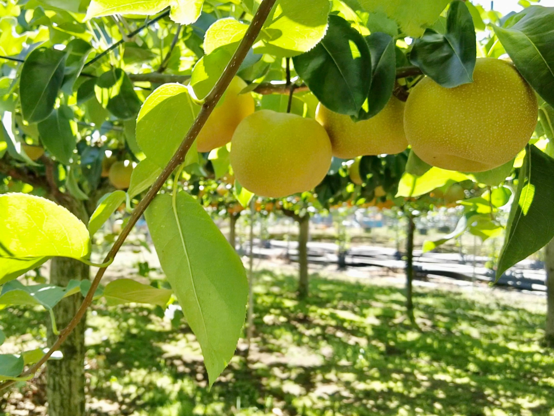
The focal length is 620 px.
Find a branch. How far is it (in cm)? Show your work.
Pixel: (128, 36)
Opposite edges: (82, 67), (170, 10)
Span in the image = √((170 − 82)² + (67 − 10)²) = 105 px
Physical span ≈ 12.2 cm
Depth = focal length × physical span ÷ span in the image = 620 × 12.2 ÷ 105 = 72.0 cm
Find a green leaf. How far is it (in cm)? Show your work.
Pixel: (200, 275)
Opposite edges: (169, 195), (230, 358)
Span in the image = √((230 − 169)² + (358 − 195)²) = 174 px
Physical span ≈ 12.4 cm
Depth = focal length × physical span ÷ span in the image = 620 × 12.4 ÷ 174 = 44.2 cm
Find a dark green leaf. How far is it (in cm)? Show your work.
Pixel: (338, 67)
Opposite edges: (332, 14), (341, 113)
Span in the image = √((341 − 332)² + (113 − 14)²) = 99 px
Physical span ≈ 7.9 cm
Depth = focal length × physical span ÷ span in the image = 620 × 7.9 ÷ 99 = 49.5 cm
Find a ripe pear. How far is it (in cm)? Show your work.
Pixel: (472, 119)
Opposite edges: (407, 137), (535, 100)
Span in the image = √((535 − 407)² + (137 − 100)²) = 133 px
Physical span ≈ 10.2 cm
Depth = focal length × physical span ÷ span in the image = 620 × 10.2 ÷ 133 = 47.5 cm
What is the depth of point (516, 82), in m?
0.457
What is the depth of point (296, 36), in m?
0.439
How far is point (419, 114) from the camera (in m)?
0.480
